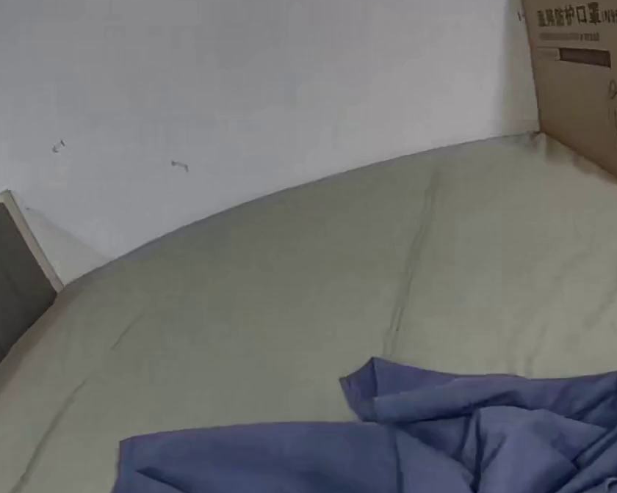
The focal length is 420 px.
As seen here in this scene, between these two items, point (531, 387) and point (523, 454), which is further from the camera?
point (531, 387)

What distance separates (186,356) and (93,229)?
88.1cm

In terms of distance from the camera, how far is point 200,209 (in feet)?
3.801

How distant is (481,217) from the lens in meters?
0.576

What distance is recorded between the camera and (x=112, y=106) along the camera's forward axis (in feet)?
3.466

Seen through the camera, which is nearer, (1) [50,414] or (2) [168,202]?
(1) [50,414]

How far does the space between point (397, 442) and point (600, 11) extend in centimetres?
72.3

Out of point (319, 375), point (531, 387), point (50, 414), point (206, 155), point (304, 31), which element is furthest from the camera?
point (206, 155)

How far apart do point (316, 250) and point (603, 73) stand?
578 mm

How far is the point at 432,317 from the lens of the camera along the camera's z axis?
0.404 meters

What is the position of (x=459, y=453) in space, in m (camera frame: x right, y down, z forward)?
(0.094, 0.132, 0.231)

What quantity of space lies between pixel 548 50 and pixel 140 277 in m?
1.022

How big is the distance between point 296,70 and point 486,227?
66.1cm

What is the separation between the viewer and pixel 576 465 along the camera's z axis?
18.6 centimetres

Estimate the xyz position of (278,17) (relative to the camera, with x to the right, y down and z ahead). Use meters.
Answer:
(-0.095, -0.550, 0.935)

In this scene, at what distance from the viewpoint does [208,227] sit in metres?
1.054

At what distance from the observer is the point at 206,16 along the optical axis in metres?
0.944

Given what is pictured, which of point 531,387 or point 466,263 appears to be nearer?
point 531,387

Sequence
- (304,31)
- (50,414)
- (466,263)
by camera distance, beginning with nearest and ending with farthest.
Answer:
(466,263) → (50,414) → (304,31)

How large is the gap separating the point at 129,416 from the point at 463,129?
947 mm

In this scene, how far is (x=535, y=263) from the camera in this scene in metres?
0.425

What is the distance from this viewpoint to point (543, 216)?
1.713 ft

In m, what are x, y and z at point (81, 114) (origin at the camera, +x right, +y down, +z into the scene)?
(-0.641, -0.397, 1.069)
